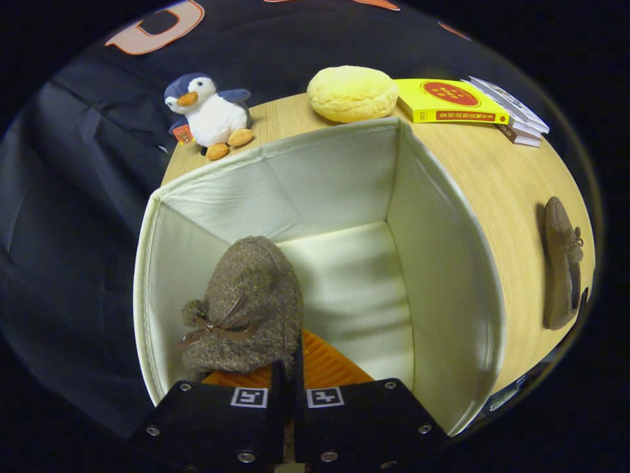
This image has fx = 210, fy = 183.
more remote of pixel column 278, row 116 and pixel column 361, row 299: pixel column 278, row 116
range to pixel column 356, row 273 (metres): 0.241
pixel column 207, row 196 distance from viewpoint (metres): 0.161
pixel column 176, row 292 depth estimate (metres): 0.144
camera-nearest of pixel column 198, row 180 and pixel column 367, row 296: pixel column 198, row 180
direct distance pixel column 207, row 196–pixel column 356, row 273 (metres): 0.181
spatial distance pixel column 361, row 299 to pixel column 176, row 292 (metres): 0.189
